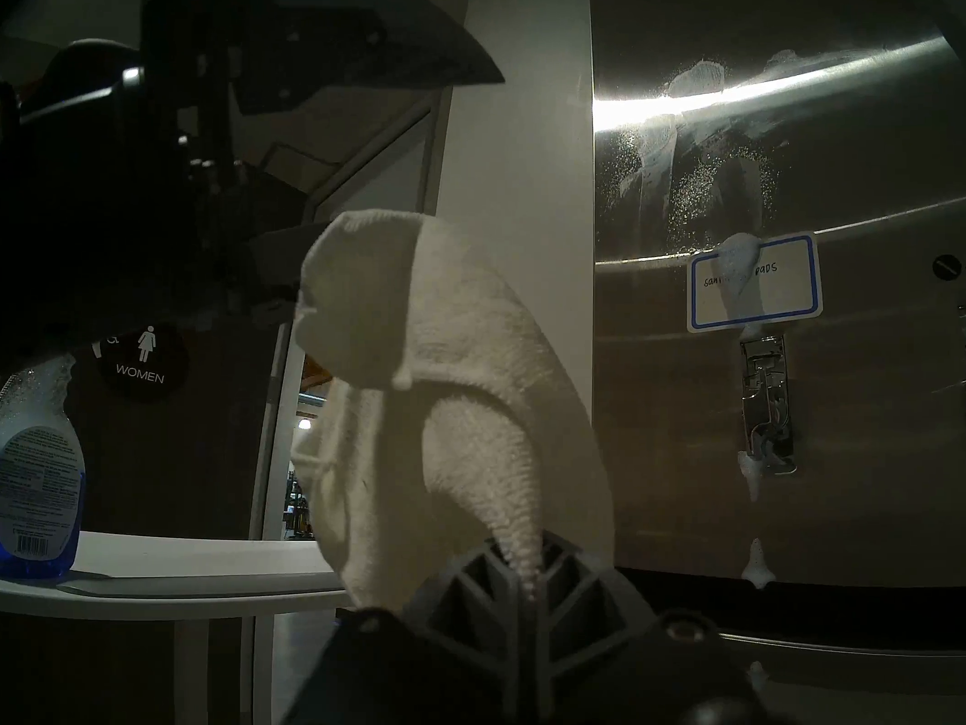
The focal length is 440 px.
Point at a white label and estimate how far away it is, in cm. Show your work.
Location: (782, 290)
Edges: (687, 291), (819, 273)
Size in the image = √((819 − 687)² + (291 − 273)²) = 133 px
Real size ≈ 8.4 cm
Depth = focal length × real size / size in the image = 440 × 8.4 / 133 = 27.8 cm
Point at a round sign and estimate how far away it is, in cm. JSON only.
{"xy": [143, 365], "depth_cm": 129.4}
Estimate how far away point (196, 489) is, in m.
1.41
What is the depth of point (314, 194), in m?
1.84
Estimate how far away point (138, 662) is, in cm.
116.7
